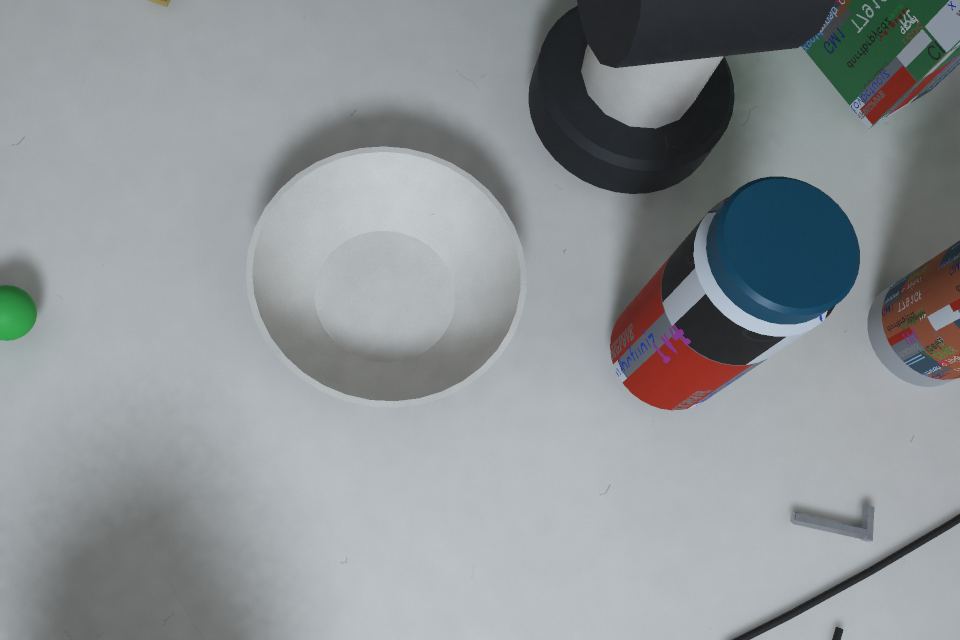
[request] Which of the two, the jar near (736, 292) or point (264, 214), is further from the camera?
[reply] point (264, 214)
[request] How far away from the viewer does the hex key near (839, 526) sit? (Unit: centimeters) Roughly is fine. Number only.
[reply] 48
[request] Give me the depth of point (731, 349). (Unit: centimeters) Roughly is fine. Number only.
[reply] 39
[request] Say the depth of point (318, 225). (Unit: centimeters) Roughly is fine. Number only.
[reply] 48
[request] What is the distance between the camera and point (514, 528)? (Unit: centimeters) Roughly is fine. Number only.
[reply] 46
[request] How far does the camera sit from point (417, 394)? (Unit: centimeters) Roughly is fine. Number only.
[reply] 45
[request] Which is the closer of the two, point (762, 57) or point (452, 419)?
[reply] point (452, 419)
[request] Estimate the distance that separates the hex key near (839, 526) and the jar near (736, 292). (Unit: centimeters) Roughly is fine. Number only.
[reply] 18
